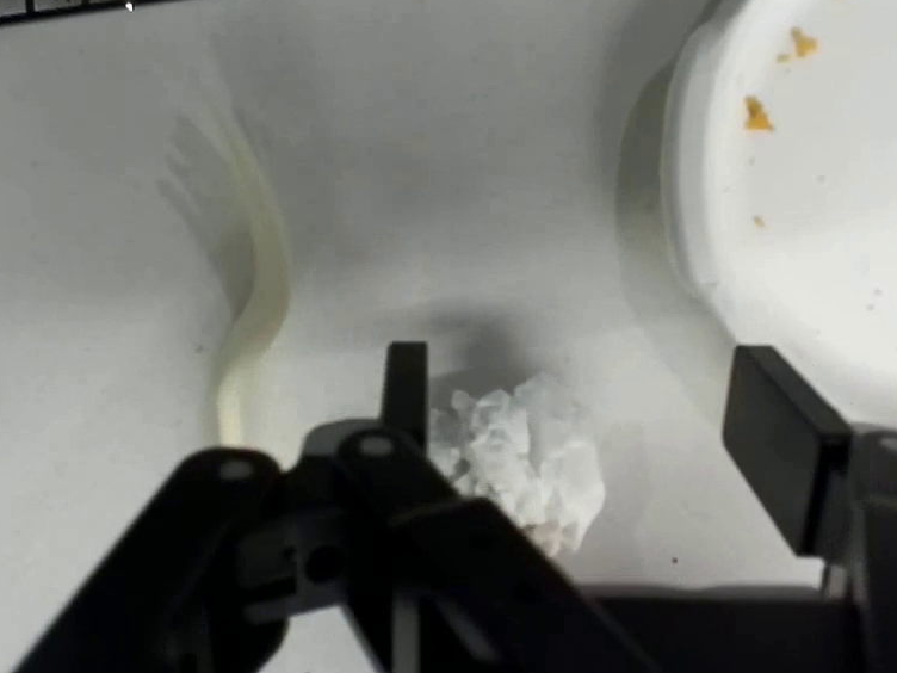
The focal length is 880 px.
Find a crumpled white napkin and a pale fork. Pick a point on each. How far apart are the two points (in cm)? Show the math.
Crumpled white napkin: pixel (538, 462), depth ≈ 17.1 cm
Pale fork: pixel (267, 281), depth ≈ 18.3 cm
Gap in the image plane ≈ 6.5 cm
Depth gap = 18.3 − 17.1 = 1.2 cm
Total distance = √(gap in the image plane² + depth gap²) = √(6.5² + 1.2²) = 6.6 cm
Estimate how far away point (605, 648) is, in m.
0.08
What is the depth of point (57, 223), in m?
0.18
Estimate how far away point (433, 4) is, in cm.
18.7
